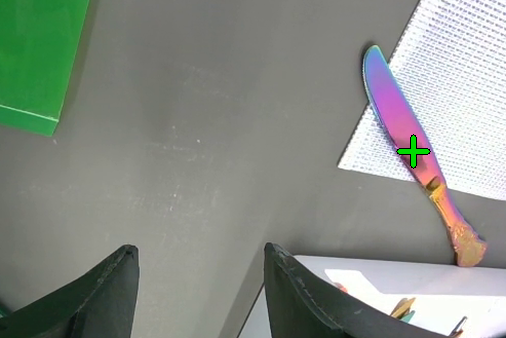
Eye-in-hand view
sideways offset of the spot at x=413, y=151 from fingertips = 4.9 inches to the right.
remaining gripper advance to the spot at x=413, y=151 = 3.7 inches.
